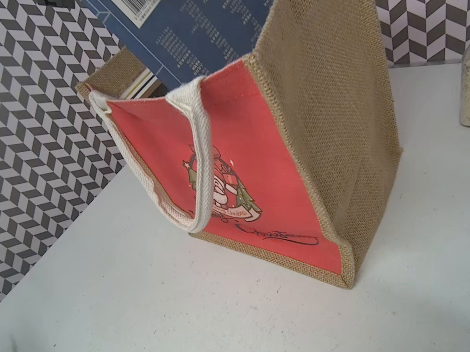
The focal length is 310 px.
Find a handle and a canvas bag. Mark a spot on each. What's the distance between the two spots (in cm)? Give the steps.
Handle: at (184, 98), depth ~ 20.6 cm
Canvas bag: at (286, 123), depth ~ 19.6 cm
Gap in the image plane ~ 6.7 cm
Depth gap = 20.6 - 19.6 = 1.0 cm
Distance = sqrt(gap in the image plane**2 + depth gap**2) = sqrt(6.7**2 + 1.0**2) = 6.8 cm
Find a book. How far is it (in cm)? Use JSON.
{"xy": [184, 9], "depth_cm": 26.0}
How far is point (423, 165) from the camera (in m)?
0.363
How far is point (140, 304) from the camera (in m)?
0.426
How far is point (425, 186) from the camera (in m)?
0.344
